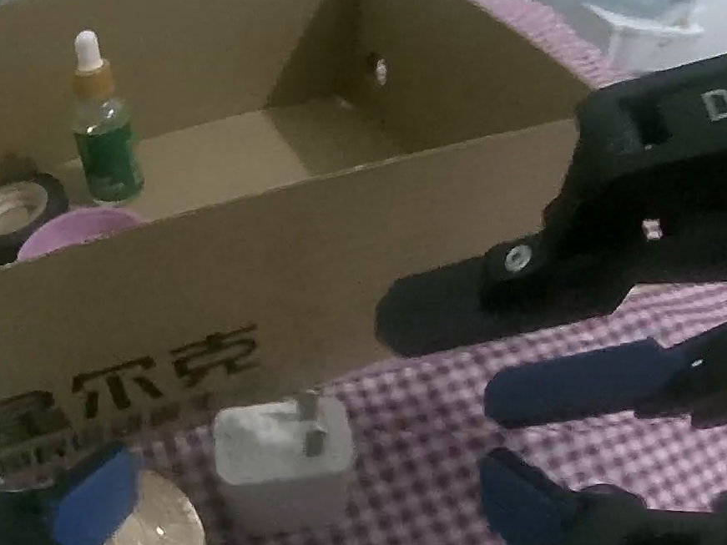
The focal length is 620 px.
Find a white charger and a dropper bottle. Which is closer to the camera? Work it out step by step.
White charger: pixel (286, 468), depth ≈ 17.3 cm
Dropper bottle: pixel (107, 134), depth ≈ 28.3 cm
Comparison: 17.3 < 28.3
Closer: white charger
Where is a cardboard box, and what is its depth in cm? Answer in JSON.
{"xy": [157, 326], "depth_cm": 18.0}
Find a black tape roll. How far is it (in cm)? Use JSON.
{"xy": [11, 218], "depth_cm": 29.8}
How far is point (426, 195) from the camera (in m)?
0.19
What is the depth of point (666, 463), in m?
0.21
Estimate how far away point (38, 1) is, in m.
0.27
